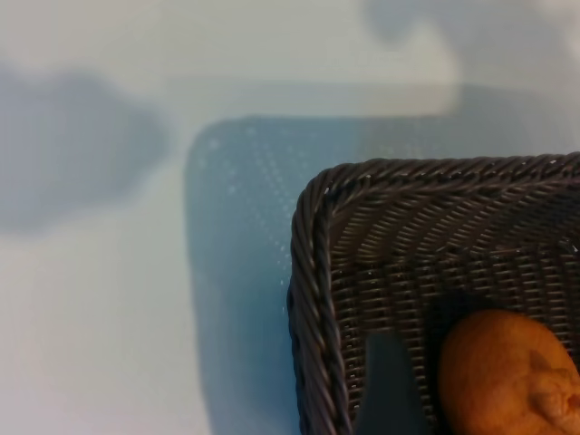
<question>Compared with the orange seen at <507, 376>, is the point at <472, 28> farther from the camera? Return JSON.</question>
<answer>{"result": true}</answer>
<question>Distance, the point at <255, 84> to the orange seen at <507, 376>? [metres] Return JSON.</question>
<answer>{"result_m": 0.123}</answer>
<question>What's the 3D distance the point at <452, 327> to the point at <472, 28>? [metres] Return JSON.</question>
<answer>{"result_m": 0.131}</answer>
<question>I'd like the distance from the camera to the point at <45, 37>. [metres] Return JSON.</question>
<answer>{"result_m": 0.138}</answer>
